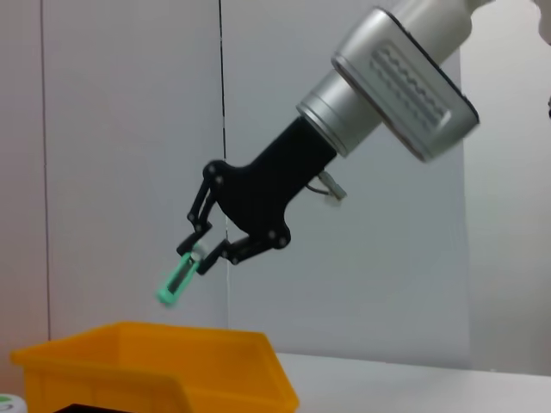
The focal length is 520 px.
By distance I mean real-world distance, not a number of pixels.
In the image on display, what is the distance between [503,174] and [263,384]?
1871mm

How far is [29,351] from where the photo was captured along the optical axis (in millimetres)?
467

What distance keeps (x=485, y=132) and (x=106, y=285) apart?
6.058 feet

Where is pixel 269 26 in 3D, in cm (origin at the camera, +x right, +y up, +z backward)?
(-0.1, 30.3, -87.5)

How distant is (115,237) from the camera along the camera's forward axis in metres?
0.659

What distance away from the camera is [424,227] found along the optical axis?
0.802 metres

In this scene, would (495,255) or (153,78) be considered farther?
(495,255)

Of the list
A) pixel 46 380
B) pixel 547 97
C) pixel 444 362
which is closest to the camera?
pixel 46 380

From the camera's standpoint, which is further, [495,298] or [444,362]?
[495,298]

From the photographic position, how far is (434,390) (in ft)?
2.223

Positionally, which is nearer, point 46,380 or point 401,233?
point 46,380

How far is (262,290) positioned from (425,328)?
0.268m

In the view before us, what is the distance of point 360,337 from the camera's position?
0.834m

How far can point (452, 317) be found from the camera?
2.594ft

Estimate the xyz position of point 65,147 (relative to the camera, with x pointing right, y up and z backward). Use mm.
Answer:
(-228, 68, -588)

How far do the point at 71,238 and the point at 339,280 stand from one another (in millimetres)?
427

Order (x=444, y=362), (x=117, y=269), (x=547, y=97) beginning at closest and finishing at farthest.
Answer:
1. (x=117, y=269)
2. (x=444, y=362)
3. (x=547, y=97)

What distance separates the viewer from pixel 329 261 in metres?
0.850

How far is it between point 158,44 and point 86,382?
1.626 feet

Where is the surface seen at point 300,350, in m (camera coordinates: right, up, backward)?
(0.050, -0.234, -0.866)

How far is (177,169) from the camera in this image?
782 millimetres

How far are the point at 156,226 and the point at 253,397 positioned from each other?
317 mm

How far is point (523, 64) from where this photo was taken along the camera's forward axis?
6.728ft
